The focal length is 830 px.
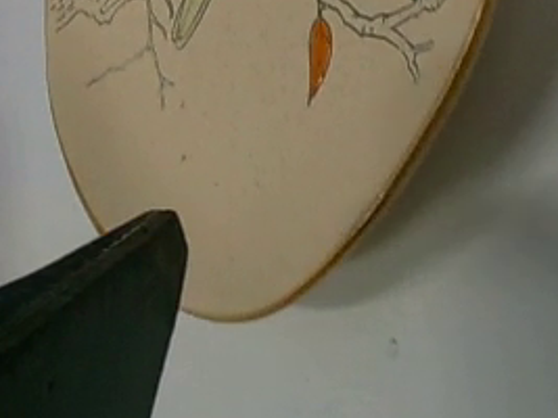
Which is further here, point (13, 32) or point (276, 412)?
point (13, 32)

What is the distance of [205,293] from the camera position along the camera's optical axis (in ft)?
0.745

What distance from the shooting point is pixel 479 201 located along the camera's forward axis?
17.9cm

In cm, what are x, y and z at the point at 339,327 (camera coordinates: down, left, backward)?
(3.0, -1.6, -21.8)

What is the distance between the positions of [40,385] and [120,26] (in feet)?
0.648

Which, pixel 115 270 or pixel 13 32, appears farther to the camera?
pixel 13 32

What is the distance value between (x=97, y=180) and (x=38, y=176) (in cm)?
10.9

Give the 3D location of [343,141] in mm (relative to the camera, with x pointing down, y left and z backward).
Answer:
(-16, -15, -194)

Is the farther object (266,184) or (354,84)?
(266,184)

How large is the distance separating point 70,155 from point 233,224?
7.4cm

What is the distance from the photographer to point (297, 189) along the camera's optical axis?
0.683 feet

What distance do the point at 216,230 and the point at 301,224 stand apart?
0.040 meters

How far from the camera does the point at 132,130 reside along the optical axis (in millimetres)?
270

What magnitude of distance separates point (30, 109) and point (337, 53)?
215mm

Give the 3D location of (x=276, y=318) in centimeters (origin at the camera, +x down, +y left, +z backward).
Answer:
(3.0, 0.0, -24.0)

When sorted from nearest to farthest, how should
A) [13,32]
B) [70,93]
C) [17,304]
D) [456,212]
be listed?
[17,304], [456,212], [70,93], [13,32]

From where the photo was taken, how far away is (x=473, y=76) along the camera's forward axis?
17.8cm

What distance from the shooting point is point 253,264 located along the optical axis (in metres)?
0.217

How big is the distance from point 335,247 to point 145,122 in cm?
10.4

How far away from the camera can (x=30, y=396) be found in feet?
0.328

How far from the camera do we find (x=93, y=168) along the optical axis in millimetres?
272

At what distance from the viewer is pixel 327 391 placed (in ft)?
0.733

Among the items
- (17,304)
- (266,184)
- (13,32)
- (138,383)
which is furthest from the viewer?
(13,32)
